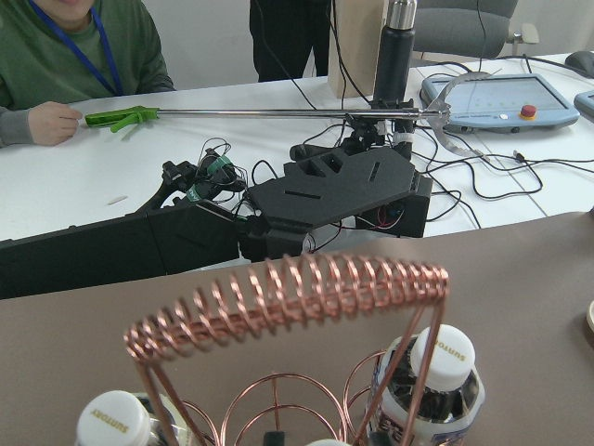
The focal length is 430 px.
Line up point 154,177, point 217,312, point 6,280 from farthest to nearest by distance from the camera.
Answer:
point 154,177 → point 6,280 → point 217,312

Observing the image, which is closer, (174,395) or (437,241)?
(174,395)

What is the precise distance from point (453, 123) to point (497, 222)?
0.901 feet

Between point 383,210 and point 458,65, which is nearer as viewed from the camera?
point 383,210

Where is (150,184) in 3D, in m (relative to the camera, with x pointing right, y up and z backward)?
(-0.279, 0.078, -0.823)

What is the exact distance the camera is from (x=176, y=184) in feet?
2.239

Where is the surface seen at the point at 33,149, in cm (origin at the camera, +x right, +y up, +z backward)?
(-55.6, 16.1, -90.8)

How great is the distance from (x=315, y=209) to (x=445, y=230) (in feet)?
0.903

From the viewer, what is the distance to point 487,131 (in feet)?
3.104

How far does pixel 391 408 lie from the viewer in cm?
24.7

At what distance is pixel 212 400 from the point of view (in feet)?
1.386

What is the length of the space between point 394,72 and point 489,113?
22.6cm

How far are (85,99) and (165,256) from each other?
661mm

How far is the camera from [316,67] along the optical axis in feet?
4.678

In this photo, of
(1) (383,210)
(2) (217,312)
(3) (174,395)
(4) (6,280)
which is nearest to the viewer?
(2) (217,312)

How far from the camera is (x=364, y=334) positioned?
47.5 cm

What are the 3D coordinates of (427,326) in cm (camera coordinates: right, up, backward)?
(14.5, -11.3, -48.1)

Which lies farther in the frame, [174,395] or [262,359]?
[262,359]

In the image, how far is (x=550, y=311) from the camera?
1.620 feet

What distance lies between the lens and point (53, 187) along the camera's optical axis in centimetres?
81.8

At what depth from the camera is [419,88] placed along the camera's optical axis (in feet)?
3.567

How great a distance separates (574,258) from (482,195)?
0.269 m

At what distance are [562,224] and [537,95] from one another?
1.787ft
